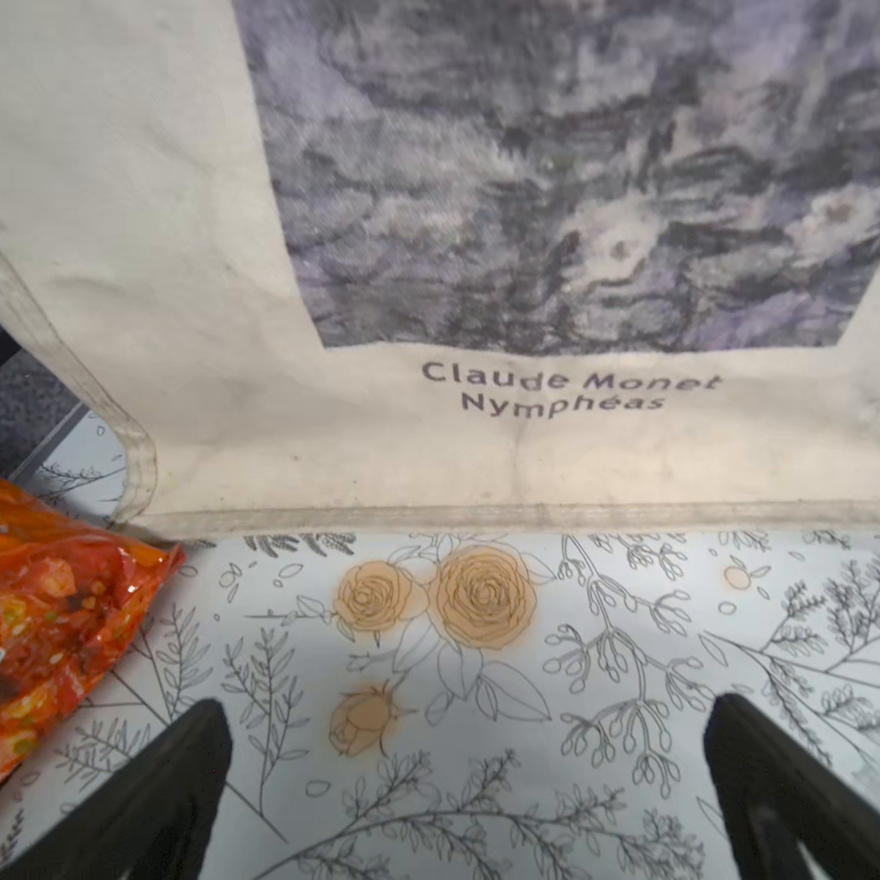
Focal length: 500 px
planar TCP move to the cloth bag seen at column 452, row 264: Left: 0.3 cm and up: 6.7 cm
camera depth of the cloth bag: 13.3 cm
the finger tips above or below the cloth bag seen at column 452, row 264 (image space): Below
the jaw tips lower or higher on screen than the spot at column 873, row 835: Higher
